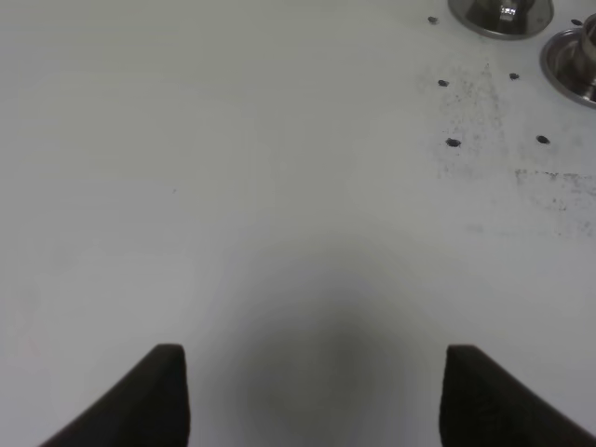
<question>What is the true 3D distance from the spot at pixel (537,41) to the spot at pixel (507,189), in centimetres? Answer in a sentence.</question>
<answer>The spot at pixel (537,41) and the spot at pixel (507,189) are 17.3 cm apart.</answer>
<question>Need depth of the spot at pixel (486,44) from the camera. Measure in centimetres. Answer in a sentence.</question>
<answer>The camera sees the spot at pixel (486,44) at a depth of 48.9 cm.</answer>
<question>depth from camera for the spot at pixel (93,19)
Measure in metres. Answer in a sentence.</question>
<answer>From where the picture was taken, the spot at pixel (93,19) is about 0.486 m away.</answer>
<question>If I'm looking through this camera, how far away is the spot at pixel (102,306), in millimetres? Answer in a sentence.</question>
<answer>The spot at pixel (102,306) is at a depth of 333 mm.</answer>
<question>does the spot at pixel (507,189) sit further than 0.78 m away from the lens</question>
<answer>No</answer>
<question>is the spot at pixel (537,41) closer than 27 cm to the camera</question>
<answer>No</answer>
